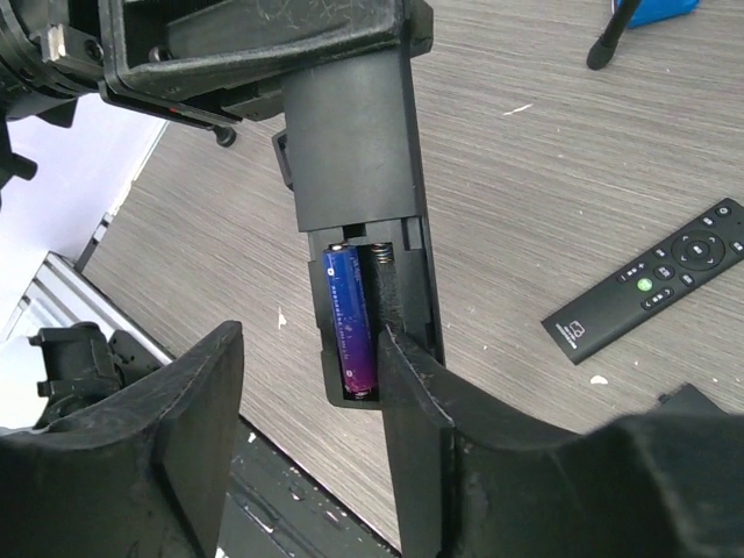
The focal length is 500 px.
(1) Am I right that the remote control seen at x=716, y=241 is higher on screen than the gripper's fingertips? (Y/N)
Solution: Y.
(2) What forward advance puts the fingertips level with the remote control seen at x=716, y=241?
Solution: About 0.153 m along the axis.
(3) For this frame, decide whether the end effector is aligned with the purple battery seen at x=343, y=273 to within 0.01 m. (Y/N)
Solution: N
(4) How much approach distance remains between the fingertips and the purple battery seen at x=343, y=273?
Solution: 0.008 m forward.
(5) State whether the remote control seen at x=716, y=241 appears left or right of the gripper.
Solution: Going by the photo, right.
